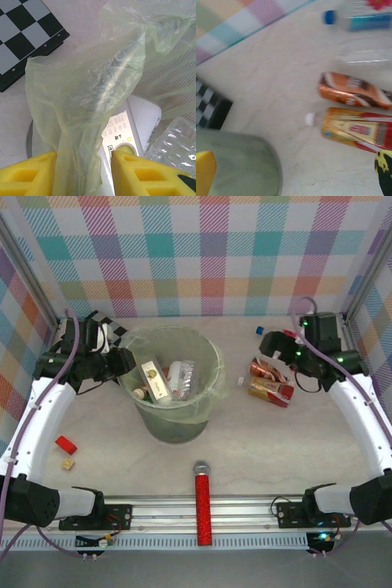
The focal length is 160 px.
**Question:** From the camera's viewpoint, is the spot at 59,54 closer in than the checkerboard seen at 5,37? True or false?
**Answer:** false

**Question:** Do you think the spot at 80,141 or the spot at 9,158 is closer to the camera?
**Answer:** Between the spot at 80,141 and the spot at 9,158, the lens is nearest to the spot at 80,141.

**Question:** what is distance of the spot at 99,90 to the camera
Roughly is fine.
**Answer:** Along the camera's viewing axis, the spot at 99,90 is 0.08m out.

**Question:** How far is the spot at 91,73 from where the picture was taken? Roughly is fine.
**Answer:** The distance between the lens and the spot at 91,73 is 0.08m.

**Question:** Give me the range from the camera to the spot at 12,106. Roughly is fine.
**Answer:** The distance from the camera to the spot at 12,106 comes out to 0.30m.

